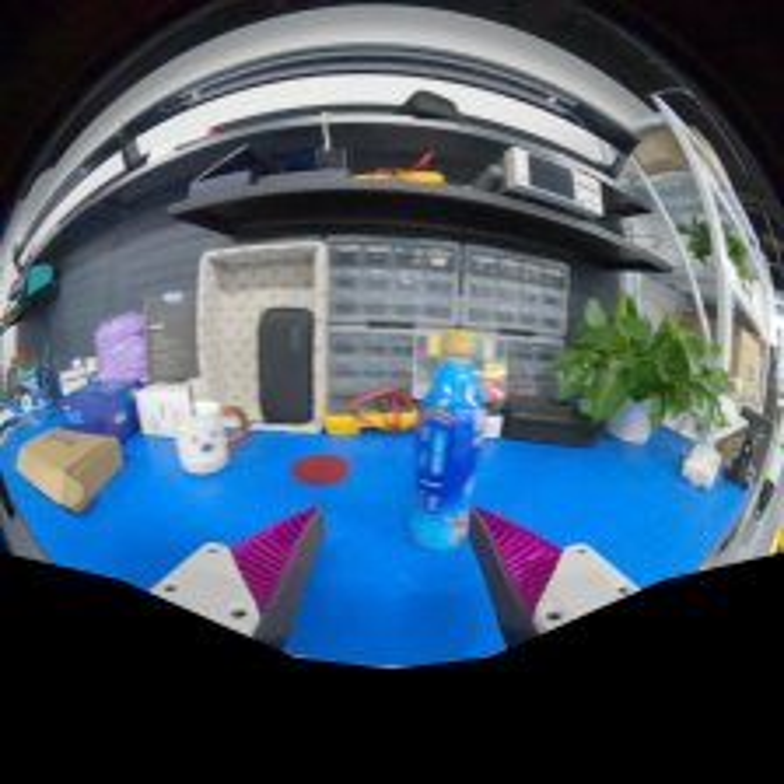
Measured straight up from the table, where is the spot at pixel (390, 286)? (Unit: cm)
It's 27.6 centimetres up.
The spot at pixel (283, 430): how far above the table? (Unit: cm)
It's 0.0 centimetres up.
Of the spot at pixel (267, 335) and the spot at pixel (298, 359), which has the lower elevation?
It's the spot at pixel (298, 359).
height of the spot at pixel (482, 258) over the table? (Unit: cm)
Its height is 35.3 centimetres.
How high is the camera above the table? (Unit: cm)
The camera is at 24.8 centimetres.
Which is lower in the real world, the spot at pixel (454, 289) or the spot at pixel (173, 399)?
It's the spot at pixel (173, 399).
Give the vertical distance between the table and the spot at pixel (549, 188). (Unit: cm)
It's 48.4 centimetres up.
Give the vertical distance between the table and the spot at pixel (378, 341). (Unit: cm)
Its height is 16.1 centimetres.
